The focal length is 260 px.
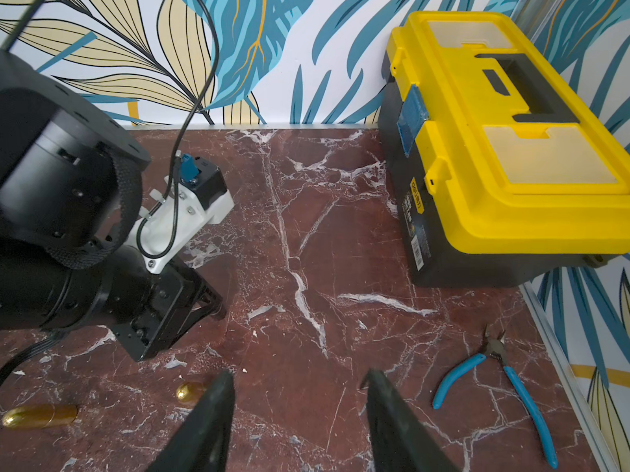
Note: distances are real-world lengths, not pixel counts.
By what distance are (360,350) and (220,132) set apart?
442 millimetres

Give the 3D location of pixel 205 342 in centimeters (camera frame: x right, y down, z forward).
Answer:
(-13.8, 12.4, 32.5)

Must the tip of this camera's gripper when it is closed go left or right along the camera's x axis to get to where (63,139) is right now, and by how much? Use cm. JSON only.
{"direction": "left", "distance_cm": 10.3}

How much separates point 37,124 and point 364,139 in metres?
0.489

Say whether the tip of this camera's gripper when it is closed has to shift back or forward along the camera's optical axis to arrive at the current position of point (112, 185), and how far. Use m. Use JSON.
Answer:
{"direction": "forward", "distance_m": 0.032}

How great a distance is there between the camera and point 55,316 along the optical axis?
0.145 meters

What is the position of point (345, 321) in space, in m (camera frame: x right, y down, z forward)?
(0.038, 0.104, 0.349)

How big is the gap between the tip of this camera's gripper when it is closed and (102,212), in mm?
128

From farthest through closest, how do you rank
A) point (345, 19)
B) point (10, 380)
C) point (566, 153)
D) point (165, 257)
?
point (345, 19) → point (10, 380) → point (566, 153) → point (165, 257)

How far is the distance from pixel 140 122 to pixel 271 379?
0.540 metres

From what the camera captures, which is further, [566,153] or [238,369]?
[238,369]

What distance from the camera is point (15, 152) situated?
0.330 ft

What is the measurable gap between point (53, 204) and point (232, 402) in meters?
0.116

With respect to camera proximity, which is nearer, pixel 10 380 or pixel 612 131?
pixel 10 380

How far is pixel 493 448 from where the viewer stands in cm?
29.5

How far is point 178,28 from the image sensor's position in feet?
1.350

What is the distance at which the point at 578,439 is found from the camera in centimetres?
30.6

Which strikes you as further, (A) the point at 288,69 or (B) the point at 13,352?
(A) the point at 288,69

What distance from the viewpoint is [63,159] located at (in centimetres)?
11.0

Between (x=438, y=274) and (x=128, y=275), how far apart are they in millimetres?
317

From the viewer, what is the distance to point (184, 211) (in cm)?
20.7

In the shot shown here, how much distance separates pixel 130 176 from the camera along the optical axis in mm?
132

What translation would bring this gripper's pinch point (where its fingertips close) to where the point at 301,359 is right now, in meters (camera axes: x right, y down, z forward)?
(-0.012, 0.091, 0.228)

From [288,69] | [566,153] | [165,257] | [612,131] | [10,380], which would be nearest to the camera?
[165,257]

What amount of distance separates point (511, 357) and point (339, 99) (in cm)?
47.6

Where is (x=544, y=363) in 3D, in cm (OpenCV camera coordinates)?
(27.7, 14.4, 34.2)

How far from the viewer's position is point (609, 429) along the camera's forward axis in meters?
0.343
